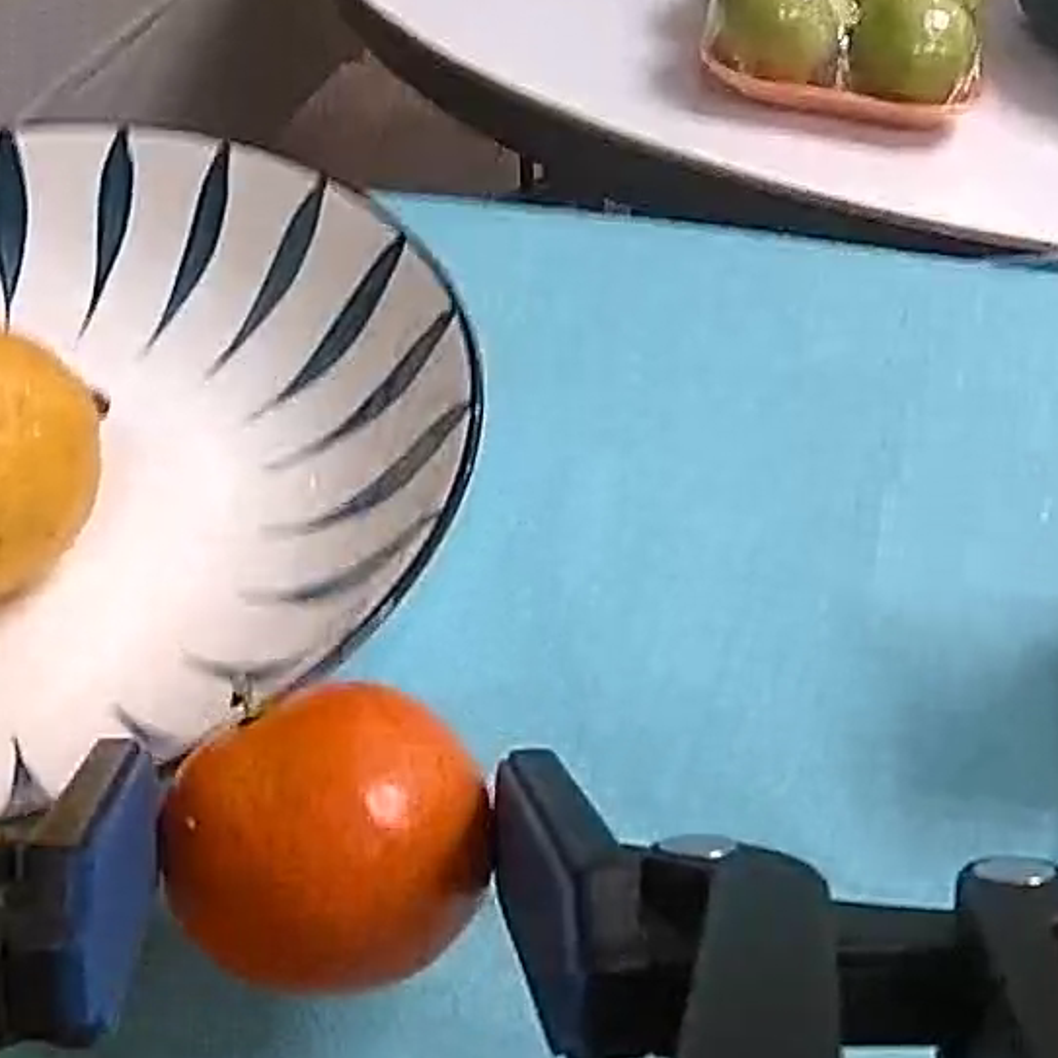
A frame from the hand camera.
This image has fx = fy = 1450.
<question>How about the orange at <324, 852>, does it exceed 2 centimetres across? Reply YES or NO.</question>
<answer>YES</answer>
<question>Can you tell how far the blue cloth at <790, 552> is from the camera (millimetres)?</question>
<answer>252 millimetres or so.</answer>
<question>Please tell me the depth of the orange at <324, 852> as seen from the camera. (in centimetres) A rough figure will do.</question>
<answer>It's roughly 13 centimetres from the lens.</answer>
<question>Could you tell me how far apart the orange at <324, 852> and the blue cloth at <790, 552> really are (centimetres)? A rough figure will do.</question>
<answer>Straight line: 15 centimetres.</answer>
